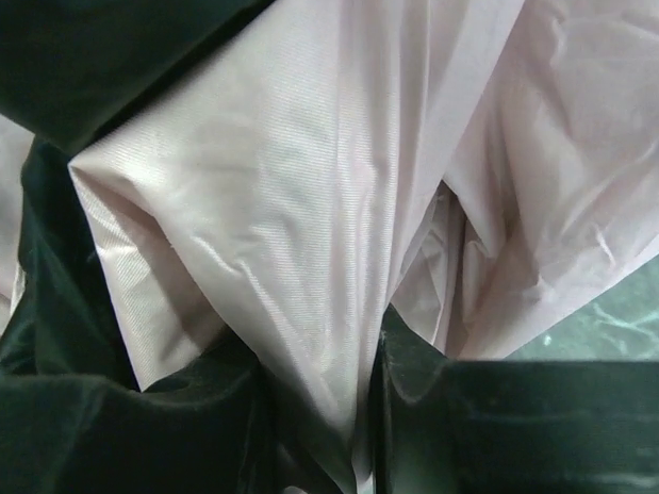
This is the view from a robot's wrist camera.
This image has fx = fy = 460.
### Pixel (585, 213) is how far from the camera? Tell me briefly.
Pixel (585, 213) appears at a camera distance of 128 mm.

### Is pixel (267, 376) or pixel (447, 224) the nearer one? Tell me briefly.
Weighing pixel (267, 376) against pixel (447, 224) for camera distance, the nearer is pixel (267, 376).

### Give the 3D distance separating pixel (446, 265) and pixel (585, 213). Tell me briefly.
Pixel (446, 265) and pixel (585, 213) are 46 mm apart.

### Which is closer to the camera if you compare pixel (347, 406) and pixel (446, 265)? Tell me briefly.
Weighing pixel (347, 406) against pixel (446, 265) for camera distance, the nearer is pixel (347, 406).

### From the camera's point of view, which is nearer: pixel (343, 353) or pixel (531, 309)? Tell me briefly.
From the camera's viewpoint, the closer of pixel (343, 353) and pixel (531, 309) is pixel (343, 353).

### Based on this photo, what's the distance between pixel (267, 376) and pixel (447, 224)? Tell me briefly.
A straight line from pixel (267, 376) to pixel (447, 224) would be 92 mm long.

